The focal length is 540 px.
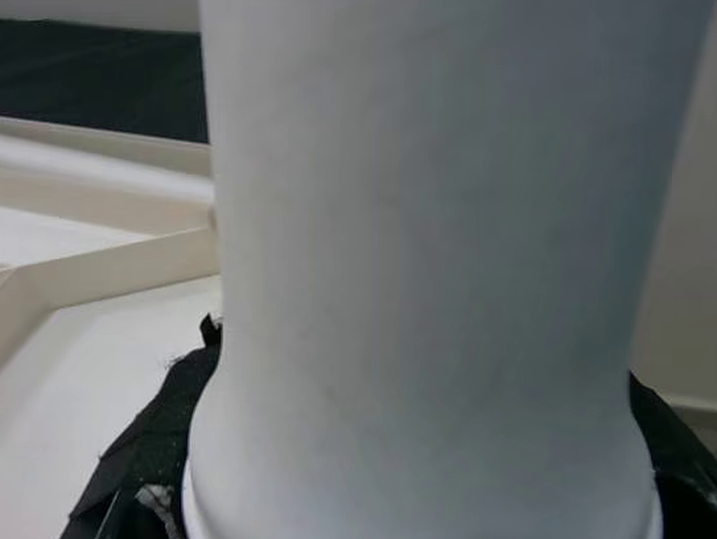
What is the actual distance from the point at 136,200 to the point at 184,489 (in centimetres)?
27.5

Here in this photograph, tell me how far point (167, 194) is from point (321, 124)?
0.900ft

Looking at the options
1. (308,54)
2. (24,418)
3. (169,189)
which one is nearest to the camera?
(308,54)

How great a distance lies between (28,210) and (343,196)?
0.337 metres

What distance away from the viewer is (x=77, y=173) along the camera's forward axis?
322 mm

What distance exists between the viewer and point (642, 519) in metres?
0.062

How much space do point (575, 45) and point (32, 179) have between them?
362 millimetres

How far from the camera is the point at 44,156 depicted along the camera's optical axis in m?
0.328

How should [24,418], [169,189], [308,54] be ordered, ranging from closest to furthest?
[308,54], [24,418], [169,189]

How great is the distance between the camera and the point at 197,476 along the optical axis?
0.061 m

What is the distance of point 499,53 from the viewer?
48 mm

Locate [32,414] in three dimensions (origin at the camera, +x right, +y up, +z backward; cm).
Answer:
(-14.4, -6.4, -22.9)

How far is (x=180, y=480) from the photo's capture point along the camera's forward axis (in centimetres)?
6.2

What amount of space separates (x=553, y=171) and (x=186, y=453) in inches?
2.08

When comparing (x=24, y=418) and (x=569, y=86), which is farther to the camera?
(x=24, y=418)

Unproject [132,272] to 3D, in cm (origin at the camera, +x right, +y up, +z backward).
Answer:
(-12.1, -0.2, -28.3)

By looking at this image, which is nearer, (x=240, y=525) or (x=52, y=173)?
(x=240, y=525)

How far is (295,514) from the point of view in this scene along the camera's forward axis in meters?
0.056

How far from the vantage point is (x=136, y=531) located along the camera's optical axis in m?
0.060

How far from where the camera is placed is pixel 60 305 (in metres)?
0.277

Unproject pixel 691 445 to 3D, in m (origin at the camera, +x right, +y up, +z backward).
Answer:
(0.042, -0.022, -0.069)

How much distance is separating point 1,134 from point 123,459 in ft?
1.170
